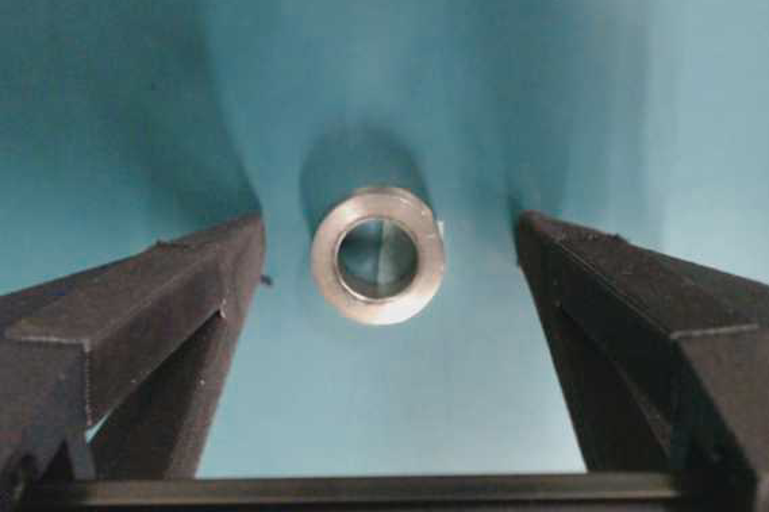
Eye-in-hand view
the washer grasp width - 21 mm
